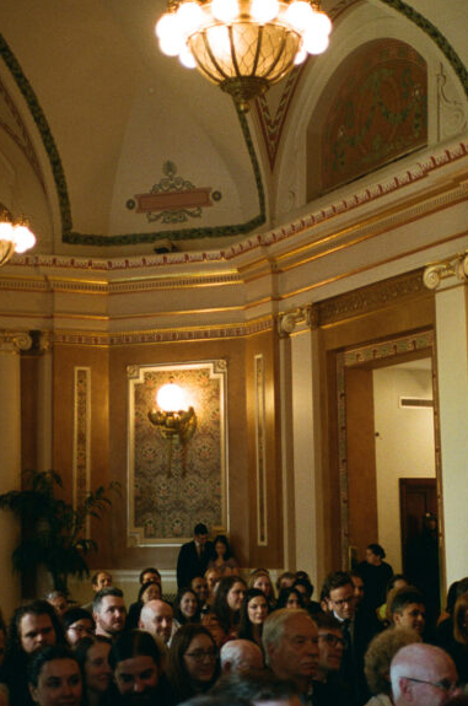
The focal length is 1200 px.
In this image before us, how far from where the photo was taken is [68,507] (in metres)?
12.9

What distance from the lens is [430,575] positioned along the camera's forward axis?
1301 cm

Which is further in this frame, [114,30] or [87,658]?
[114,30]

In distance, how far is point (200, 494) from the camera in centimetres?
1310

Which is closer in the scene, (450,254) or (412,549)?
(450,254)

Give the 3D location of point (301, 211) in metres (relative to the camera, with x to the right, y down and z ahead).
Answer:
(0.69, -1.44, 12.17)

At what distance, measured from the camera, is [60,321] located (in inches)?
528

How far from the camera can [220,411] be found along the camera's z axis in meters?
13.1

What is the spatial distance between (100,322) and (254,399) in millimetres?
2067

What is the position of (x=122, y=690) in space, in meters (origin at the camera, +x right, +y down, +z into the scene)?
(-0.42, 1.26, 4.55)

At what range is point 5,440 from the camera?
1299 cm

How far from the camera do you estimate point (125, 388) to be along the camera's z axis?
13571 millimetres

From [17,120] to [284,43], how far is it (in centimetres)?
791

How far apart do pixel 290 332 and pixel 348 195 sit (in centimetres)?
180

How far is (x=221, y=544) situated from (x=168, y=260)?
3.25 meters

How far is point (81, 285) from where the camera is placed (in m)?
13.5

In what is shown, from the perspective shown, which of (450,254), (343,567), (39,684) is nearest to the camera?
(39,684)

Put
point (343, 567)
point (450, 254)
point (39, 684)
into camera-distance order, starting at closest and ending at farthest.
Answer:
point (39, 684) < point (450, 254) < point (343, 567)

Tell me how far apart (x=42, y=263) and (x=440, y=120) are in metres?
5.05

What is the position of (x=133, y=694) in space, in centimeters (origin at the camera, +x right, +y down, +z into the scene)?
(-38, 127, 453)

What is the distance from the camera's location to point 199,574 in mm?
12290

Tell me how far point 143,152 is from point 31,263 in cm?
178

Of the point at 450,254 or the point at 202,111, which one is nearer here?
the point at 450,254
